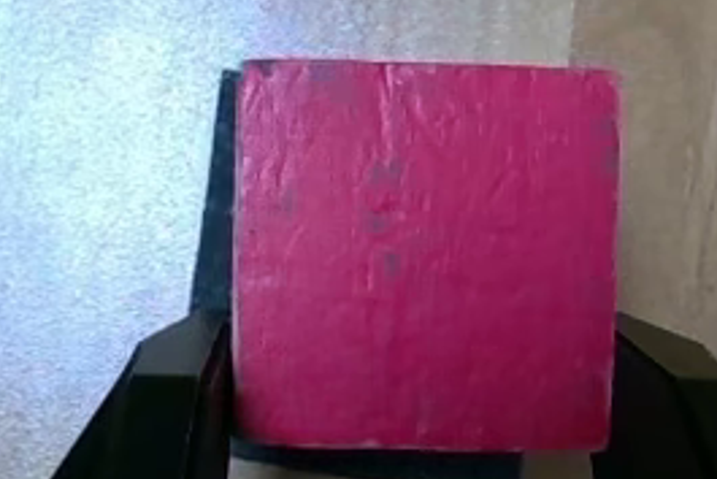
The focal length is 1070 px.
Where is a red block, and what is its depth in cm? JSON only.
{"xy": [423, 204], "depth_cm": 11.8}
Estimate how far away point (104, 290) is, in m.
0.153
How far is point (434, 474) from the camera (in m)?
0.151
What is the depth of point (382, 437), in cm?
11.8
